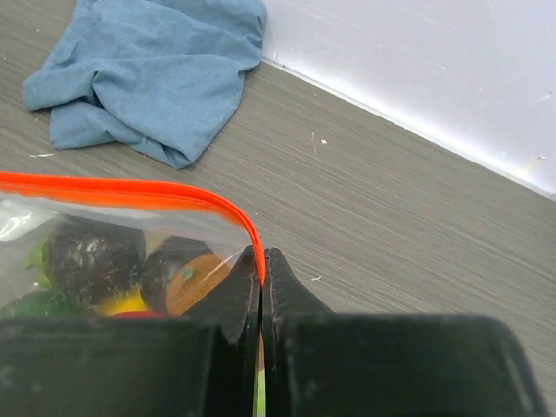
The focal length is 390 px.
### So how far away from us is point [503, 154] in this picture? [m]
approximately 0.61 m

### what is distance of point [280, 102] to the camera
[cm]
approximately 57 cm

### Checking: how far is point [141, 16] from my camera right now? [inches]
approximately 21 in

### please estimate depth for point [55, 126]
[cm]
approximately 44 cm

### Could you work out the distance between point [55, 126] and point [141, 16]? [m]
approximately 0.22 m

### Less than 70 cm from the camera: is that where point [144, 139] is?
yes

